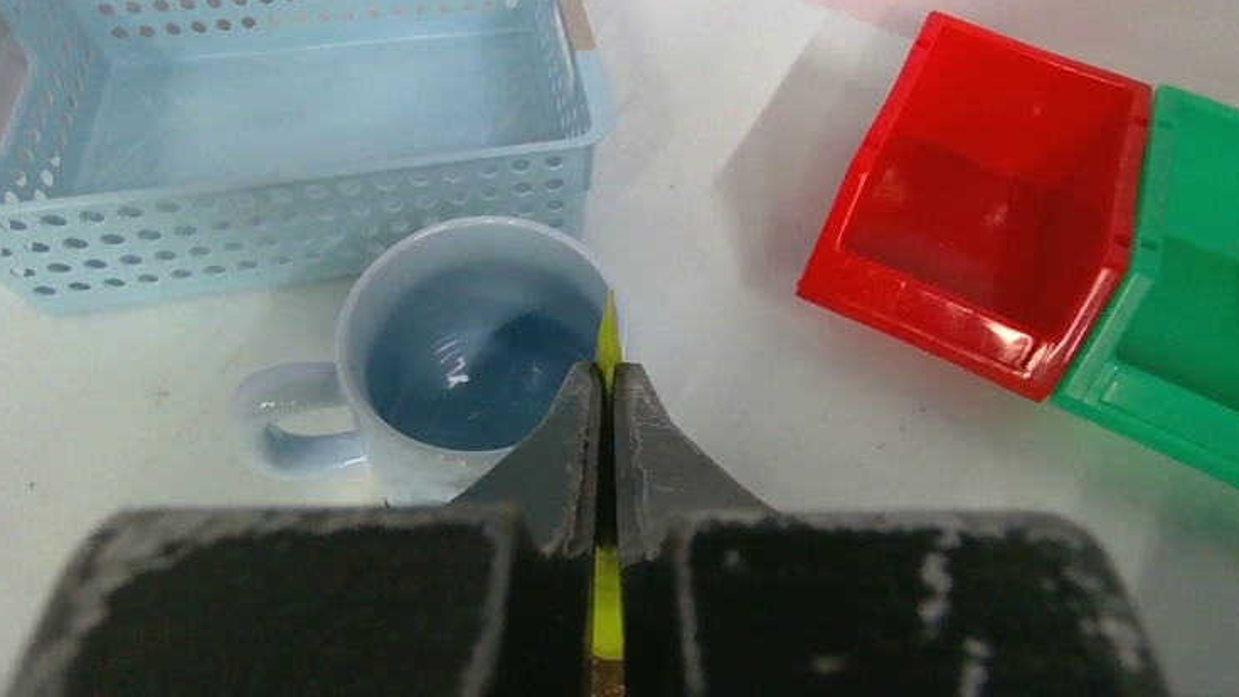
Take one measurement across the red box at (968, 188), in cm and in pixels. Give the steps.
True size ≈ 12.1 cm
Edge pixels: (864, 142), (1129, 259)
Size in the image = √((1129 - 864)² + (259 - 142)²) = 290 px
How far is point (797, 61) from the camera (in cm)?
49.8
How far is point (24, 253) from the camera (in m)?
0.31
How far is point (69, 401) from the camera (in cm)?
32.5
